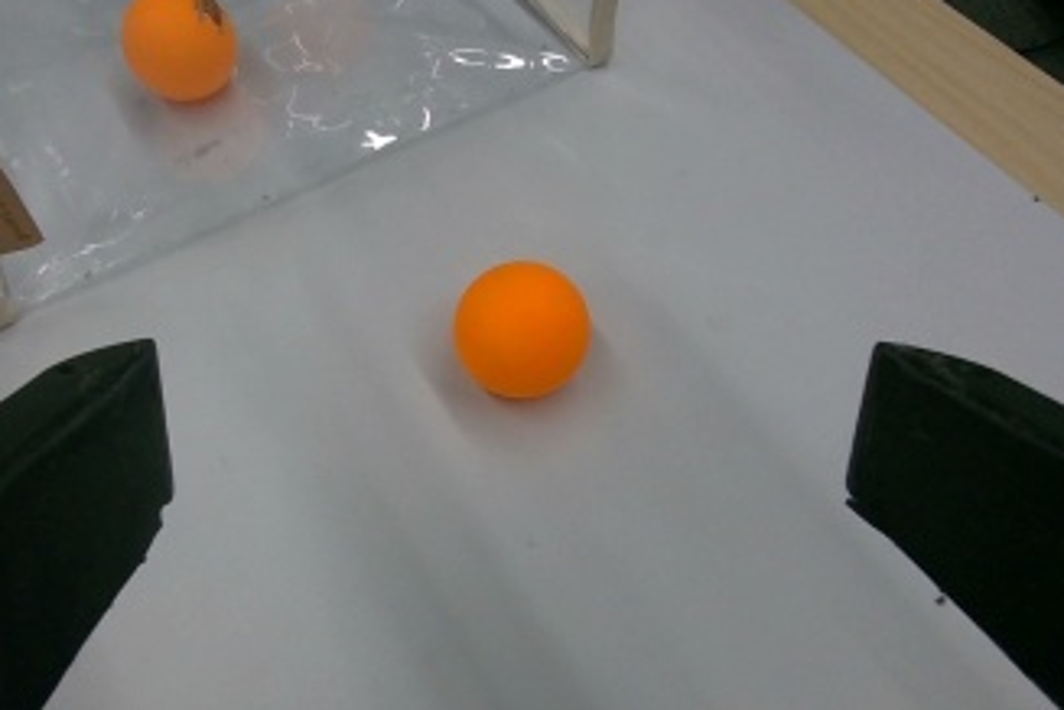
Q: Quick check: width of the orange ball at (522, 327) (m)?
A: It's about 0.037 metres across.
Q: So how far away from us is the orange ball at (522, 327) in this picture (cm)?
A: The camera is 19.2 centimetres from the orange ball at (522, 327).
